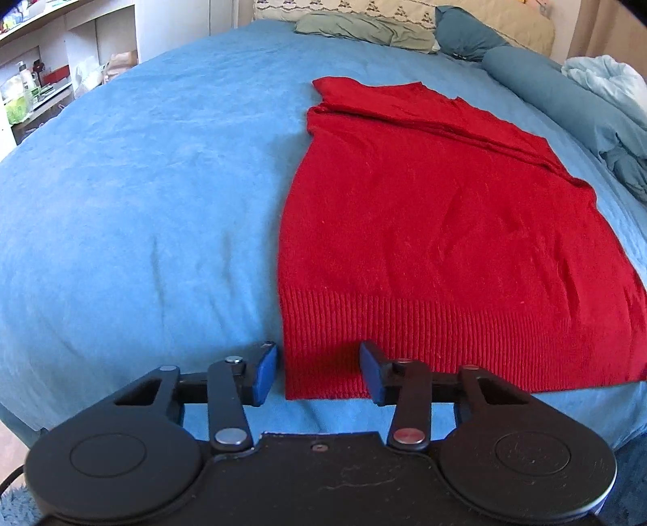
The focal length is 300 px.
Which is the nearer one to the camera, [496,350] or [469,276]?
[496,350]

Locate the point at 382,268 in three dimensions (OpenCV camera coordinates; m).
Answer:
(0.036, -0.007, 0.176)

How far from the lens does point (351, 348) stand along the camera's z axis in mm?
141

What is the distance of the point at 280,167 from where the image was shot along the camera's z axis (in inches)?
9.65

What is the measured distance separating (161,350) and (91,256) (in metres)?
0.102

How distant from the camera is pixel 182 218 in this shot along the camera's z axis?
19.7 cm

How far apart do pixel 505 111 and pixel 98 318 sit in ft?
2.607

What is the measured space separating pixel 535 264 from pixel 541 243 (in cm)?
3.5

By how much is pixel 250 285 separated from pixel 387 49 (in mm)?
1112

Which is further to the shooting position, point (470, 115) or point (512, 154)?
point (470, 115)

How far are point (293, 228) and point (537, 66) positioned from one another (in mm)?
1112

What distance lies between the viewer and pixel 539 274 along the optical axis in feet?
0.628

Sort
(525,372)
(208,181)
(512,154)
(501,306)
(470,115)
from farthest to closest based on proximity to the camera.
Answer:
1. (470,115)
2. (512,154)
3. (208,181)
4. (501,306)
5. (525,372)

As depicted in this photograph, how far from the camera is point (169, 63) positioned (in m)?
0.483

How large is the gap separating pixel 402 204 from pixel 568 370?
0.576 feet

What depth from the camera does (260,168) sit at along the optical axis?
0.791 ft

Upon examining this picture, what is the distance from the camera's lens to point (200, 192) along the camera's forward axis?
216 mm

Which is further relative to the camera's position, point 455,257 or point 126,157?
point 126,157

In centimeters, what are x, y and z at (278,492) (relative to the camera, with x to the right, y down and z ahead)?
(-0.8, 3.8, 4.5)

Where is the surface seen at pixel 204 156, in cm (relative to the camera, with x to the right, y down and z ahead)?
(-11.0, -11.7, 25.0)

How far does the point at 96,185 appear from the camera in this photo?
0.217 meters

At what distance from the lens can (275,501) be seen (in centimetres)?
4.2

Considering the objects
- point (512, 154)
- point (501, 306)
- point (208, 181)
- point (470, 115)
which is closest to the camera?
point (501, 306)
